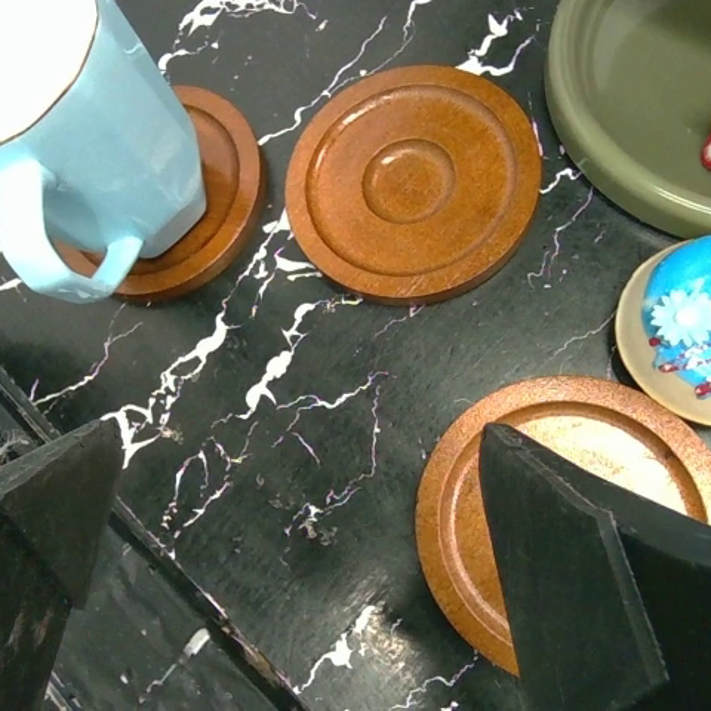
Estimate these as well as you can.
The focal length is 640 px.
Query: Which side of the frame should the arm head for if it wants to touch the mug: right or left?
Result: left
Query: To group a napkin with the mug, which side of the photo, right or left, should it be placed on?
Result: left
